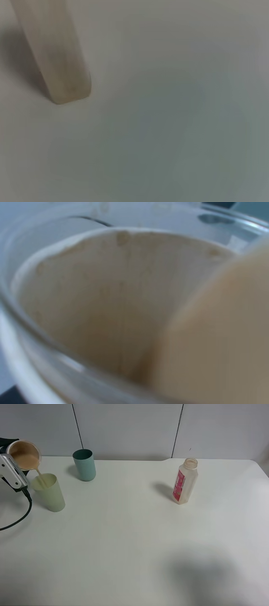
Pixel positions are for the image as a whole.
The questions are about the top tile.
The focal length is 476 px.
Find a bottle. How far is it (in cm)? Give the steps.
Pixel: (48, 42)
Opposite edges: (26, 39), (73, 25)
Size in the image = √((73 - 26)² + (39 - 25)²) = 49 px
Real size ≈ 4.1 cm
Distance = focal length × real size / size in the image = 476 × 4.1 / 49 = 39.8 cm
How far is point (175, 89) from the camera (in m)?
0.478
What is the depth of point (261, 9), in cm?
56.1
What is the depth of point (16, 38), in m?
0.520
